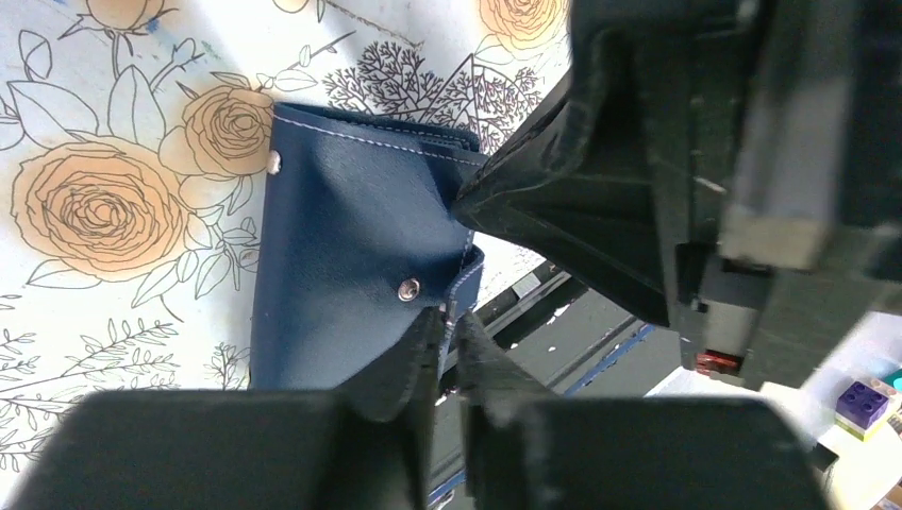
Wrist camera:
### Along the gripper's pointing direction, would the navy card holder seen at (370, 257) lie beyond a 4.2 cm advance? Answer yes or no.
No.

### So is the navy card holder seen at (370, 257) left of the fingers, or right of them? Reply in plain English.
In the photo, the navy card holder seen at (370, 257) is found to the left of the gripper.

